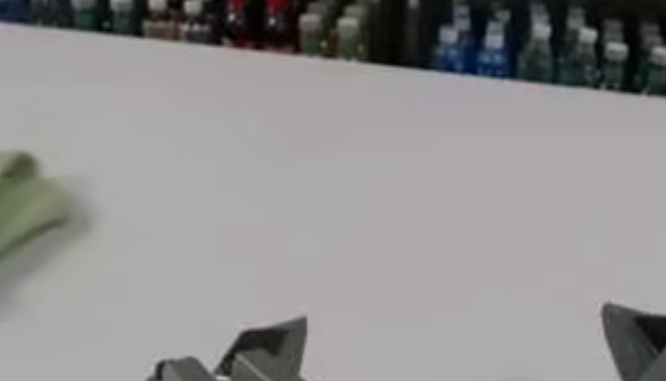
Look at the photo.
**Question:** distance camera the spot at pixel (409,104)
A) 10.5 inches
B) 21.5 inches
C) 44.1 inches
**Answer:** B

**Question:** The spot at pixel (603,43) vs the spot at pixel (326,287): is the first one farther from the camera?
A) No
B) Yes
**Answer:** B

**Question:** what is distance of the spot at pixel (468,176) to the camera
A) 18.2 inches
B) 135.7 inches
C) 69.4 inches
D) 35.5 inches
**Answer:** A

